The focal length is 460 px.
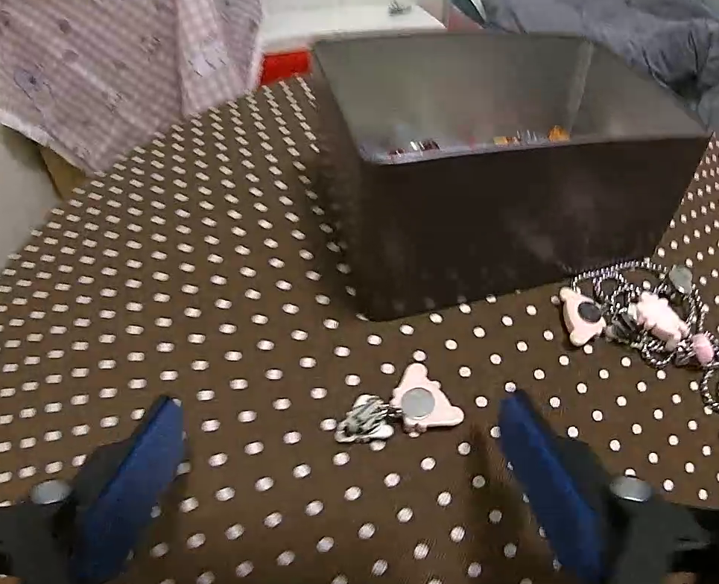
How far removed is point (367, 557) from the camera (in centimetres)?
11.1

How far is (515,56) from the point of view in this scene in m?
0.188

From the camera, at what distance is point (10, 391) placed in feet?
0.453

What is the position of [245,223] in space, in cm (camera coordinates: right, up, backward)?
(-4.9, 2.9, -19.4)

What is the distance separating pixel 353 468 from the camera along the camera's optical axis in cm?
12.8

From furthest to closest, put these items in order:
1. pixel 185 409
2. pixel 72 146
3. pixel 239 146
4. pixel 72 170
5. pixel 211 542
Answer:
1. pixel 72 170
2. pixel 72 146
3. pixel 239 146
4. pixel 185 409
5. pixel 211 542

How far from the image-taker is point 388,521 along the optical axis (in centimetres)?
11.7

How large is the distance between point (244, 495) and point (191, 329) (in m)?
0.065

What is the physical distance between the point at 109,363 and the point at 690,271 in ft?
0.821

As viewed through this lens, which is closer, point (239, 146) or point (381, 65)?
point (381, 65)

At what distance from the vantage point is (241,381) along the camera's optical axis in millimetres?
147

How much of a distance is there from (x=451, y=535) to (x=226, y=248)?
137mm

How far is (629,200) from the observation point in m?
0.145

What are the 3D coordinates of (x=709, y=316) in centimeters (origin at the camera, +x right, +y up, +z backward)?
(15.3, -1.2, -15.9)

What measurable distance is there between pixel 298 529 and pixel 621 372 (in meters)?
0.120

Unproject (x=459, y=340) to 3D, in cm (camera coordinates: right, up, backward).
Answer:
(3.4, -1.7, -15.6)

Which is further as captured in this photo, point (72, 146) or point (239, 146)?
point (72, 146)

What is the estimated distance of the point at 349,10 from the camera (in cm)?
133.0

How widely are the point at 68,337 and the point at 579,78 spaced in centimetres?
26.5

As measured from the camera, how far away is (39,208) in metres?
0.863

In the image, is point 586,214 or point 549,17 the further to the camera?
point 549,17

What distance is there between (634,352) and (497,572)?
9.5 centimetres

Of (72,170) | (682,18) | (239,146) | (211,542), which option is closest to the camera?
(211,542)
